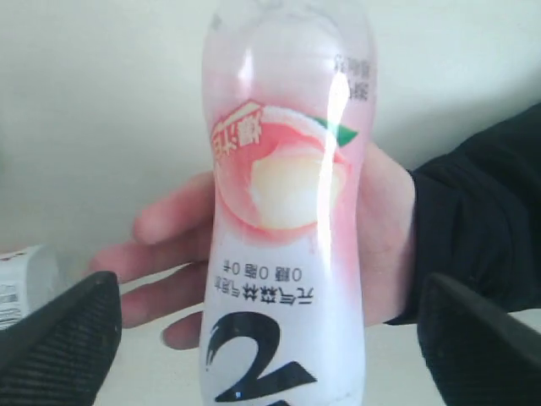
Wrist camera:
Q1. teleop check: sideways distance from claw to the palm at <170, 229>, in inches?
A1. left by 1.6

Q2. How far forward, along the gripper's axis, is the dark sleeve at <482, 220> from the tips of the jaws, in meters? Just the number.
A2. 0.072

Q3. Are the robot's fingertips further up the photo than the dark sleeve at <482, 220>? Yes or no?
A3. no

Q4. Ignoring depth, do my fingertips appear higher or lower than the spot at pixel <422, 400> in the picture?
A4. higher

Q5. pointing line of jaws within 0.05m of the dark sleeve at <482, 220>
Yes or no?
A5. no

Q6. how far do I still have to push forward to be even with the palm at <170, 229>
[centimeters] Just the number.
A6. 4.7

